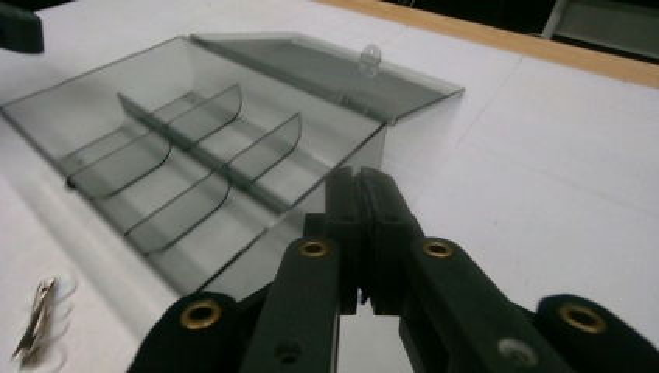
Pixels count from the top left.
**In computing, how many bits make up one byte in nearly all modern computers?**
Eight bits

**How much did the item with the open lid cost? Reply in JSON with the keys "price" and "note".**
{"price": null, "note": "The price can't be told from the photo."}

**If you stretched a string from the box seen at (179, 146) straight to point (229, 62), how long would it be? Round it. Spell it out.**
Seven centimetres.

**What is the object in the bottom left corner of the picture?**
A few thin metallic pieces

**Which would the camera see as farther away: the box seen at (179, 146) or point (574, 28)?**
Point (574, 28).

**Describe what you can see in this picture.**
Black gripper fingers are held over a white surface, in front of an open clear plastic box with compartments and near some small metallic pieces.

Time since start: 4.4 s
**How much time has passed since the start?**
4.4 s

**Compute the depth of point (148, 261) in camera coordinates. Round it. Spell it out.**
Seventeen centimetres.

